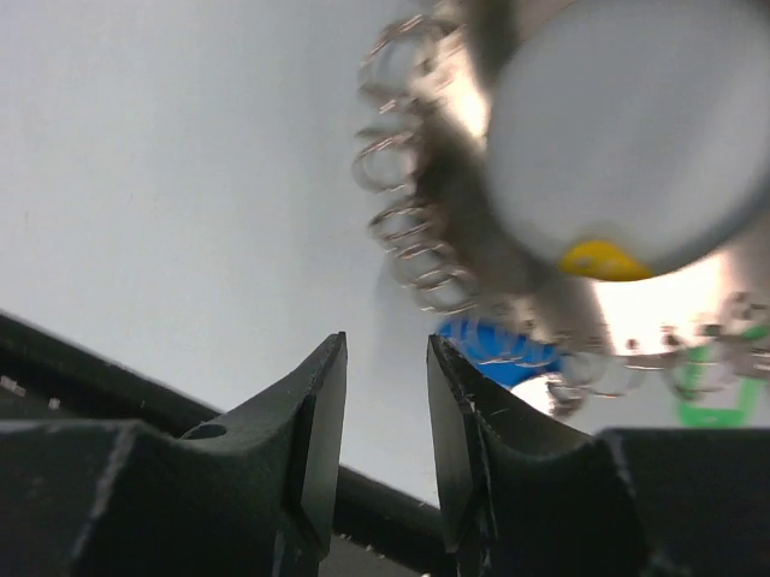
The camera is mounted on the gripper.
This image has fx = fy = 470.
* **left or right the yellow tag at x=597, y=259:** Right.
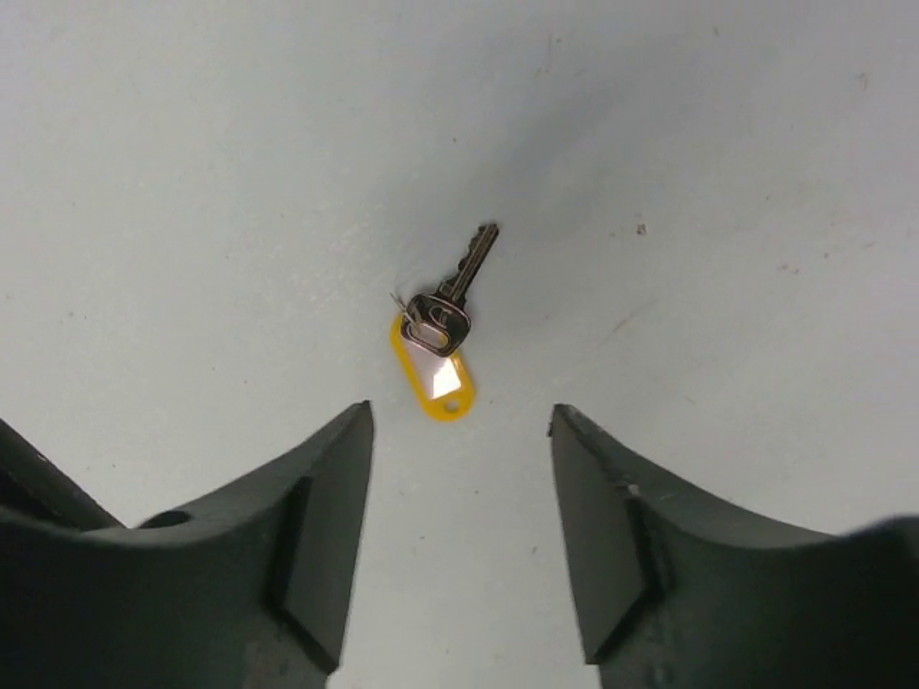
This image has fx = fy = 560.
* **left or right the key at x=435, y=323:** Left.
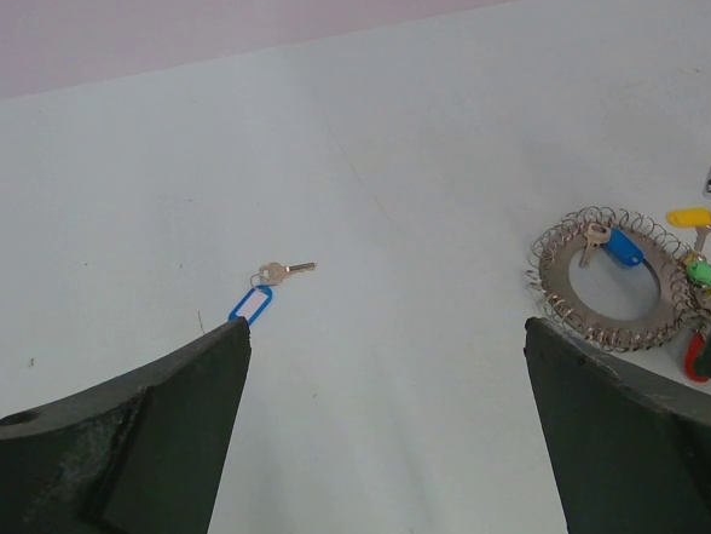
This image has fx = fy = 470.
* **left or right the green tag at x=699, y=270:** Right.
